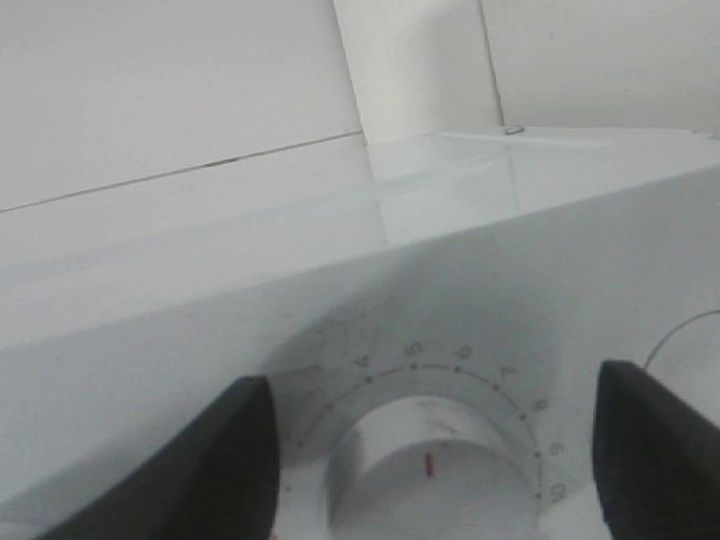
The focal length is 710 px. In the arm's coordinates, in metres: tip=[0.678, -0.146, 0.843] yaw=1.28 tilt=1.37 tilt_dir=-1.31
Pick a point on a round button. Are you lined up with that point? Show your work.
Round button: pixel (719, 378)
Going straight down, the gripper lands at: (419, 420)
Error right in the picture ≈ 0.000 m
Error up in the picture ≈ -0.014 m (measured parallel to the ground, though from here the point appears above the landing spot)
Picture right, in the arm's axes = (cos(yaw), sin(yaw)) = (cos(1.28), sin(1.28)) = (0.287, 0.958)
Picture up, in the arm's axes = (-sin(yaw), cos(yaw)) = (-0.958, 0.287)
Move = error right × picture right + error up × picture up = 0.000 × (0.287, 0.958) + (-0.014) × (-0.958, 0.287) = (0.013, -0.004) m
New position = tip + move = (0.678, -0.146) + (0.013, -0.004) = (0.691, -0.150) m
Distance to move = √(0.013² + (-0.004)²) = 0.014 m
Lined up (within 0.02 m)? 0.014 < 0.02, so yes
